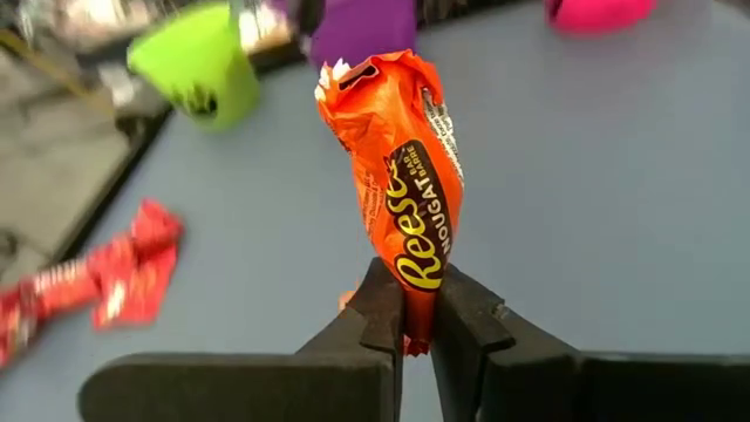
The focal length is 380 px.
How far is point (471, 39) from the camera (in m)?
0.481
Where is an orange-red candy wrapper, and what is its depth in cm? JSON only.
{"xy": [381, 104], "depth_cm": 8.0}
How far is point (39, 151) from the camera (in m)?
3.075
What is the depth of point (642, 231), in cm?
25.3
